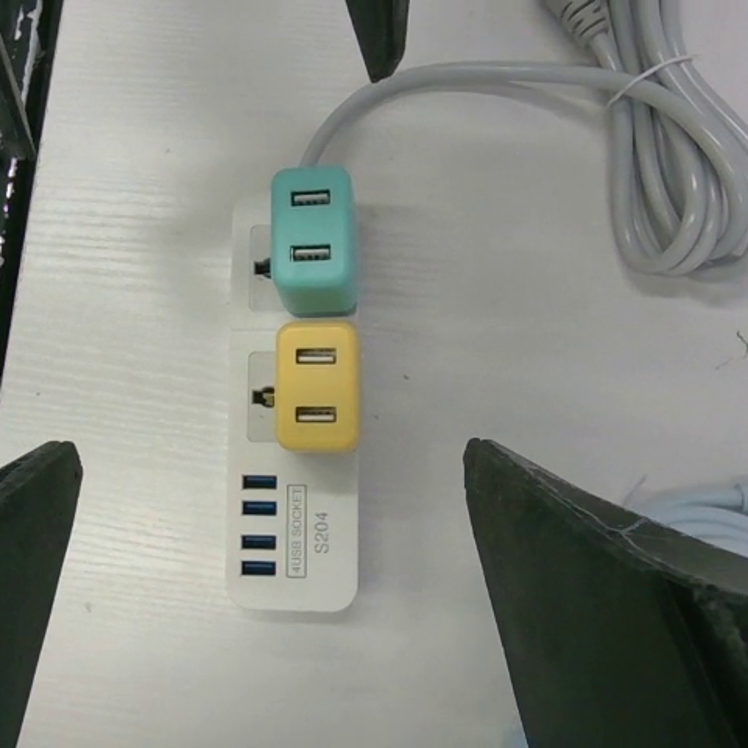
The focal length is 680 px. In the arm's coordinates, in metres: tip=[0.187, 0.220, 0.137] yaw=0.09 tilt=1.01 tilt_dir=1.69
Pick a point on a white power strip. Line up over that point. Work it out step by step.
White power strip: pixel (303, 483)
Spot straight below the gripper: (282, 455)
Gap right in the picture: about 0.007 m
Gap up in the picture: about -0.011 m
Picture right, in the arm's axes = (cos(yaw), sin(yaw)) = (cos(0.09), sin(0.09)) = (0.996, 0.090)
Picture up, in the arm's axes = (-sin(yaw), cos(yaw)) = (-0.090, 0.996)
Move = gap right * picture right + gap up * picture up = 0.007 * (0.996, 0.090) + (-0.011) * (-0.090, 0.996) = (0.008, -0.010) m
Target = tip + move = (0.187, 0.220) + (0.008, -0.010) = (0.195, 0.210) m
Length of the move = sqrt(0.008^2 + (-0.010)^2) = 0.013 m
Already lined up (within 0.02 m)? 0.013 < 0.02, so yes
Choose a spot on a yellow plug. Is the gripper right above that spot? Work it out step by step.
Yellow plug: pixel (317, 398)
Spot straight below the gripper: (282, 455)
Gap right in the picture: about 0.013 m
Gap up in the picture: about 0.017 m
Picture right, in the arm's axes = (cos(yaw), sin(yaw)) = (cos(0.09), sin(0.09)) = (0.996, 0.090)
Picture up, in the arm's axes = (-sin(yaw), cos(yaw)) = (-0.090, 0.996)
Move = gap right * picture right + gap up * picture up = 0.013 * (0.996, 0.090) + 0.017 * (-0.090, 0.996) = (0.011, 0.018) m
Target = tip + move = (0.187, 0.220) + (0.011, 0.018) = (0.198, 0.238) m
Length of the move = sqrt(0.011^2 + 0.018^2) = 0.021 m
Lined up (within 0.02 m)? 0.021 >= 0.02, so no
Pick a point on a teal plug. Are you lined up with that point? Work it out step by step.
Teal plug: pixel (312, 264)
Spot straight below the gripper: (282, 455)
Gap right in the picture: about 0.010 m
Gap up in the picture: about 0.058 m
Picture right, in the arm's axes = (cos(yaw), sin(yaw)) = (cos(0.09), sin(0.09)) = (0.996, 0.090)
Picture up, in the arm's axes = (-sin(yaw), cos(yaw)) = (-0.090, 0.996)
Move = gap right * picture right + gap up * picture up = 0.010 * (0.996, 0.090) + 0.058 * (-0.090, 0.996) = (0.005, 0.059) m
Target = tip + move = (0.187, 0.220) + (0.005, 0.059) = (0.192, 0.279) m
Length of the move = sqrt(0.005^2 + 0.059^2) = 0.059 m
Lined up (within 0.02 m)? 0.059 >= 0.02, so no
